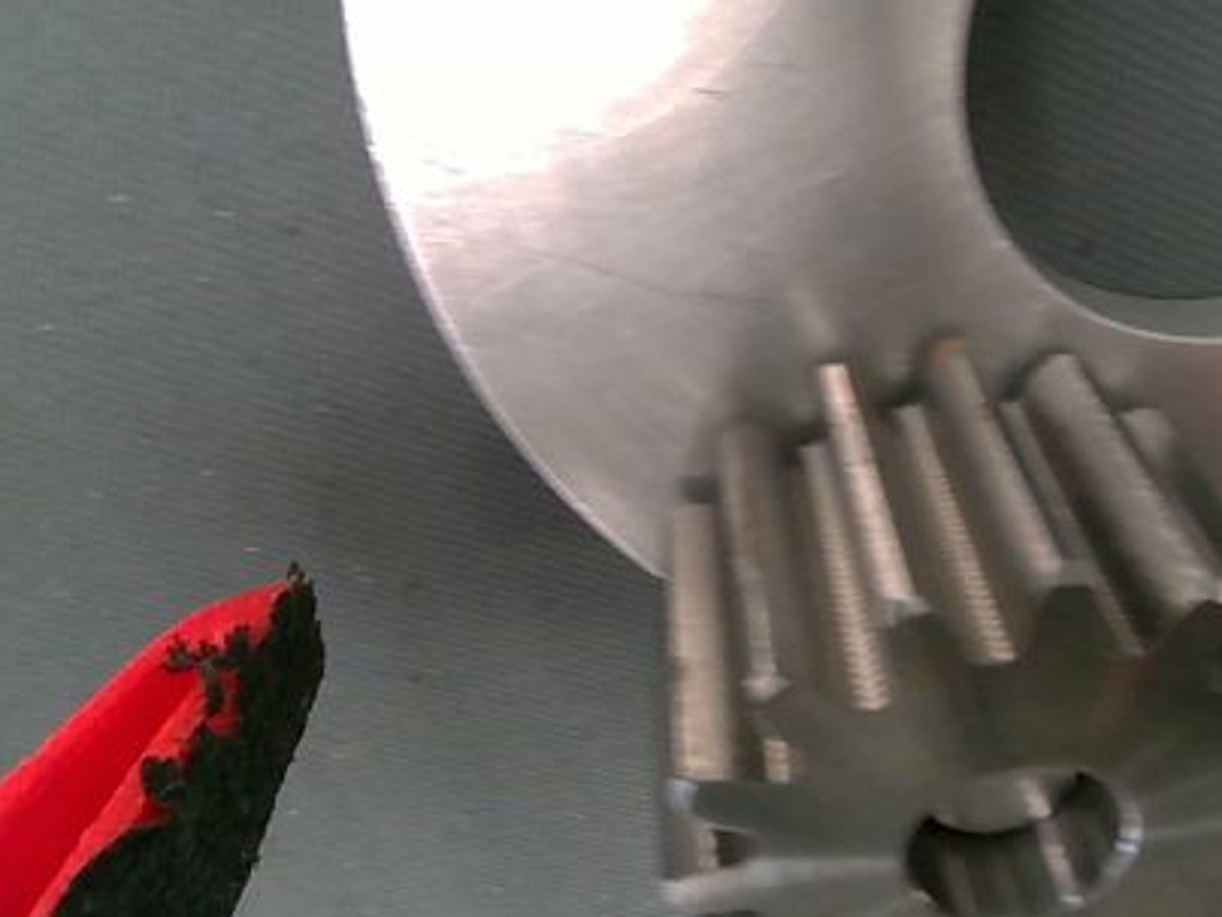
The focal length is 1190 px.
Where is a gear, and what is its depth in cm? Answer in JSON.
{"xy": [996, 761], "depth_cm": 7.8}
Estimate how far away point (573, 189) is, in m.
0.090
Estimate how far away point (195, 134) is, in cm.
9.2
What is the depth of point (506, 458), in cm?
11.0
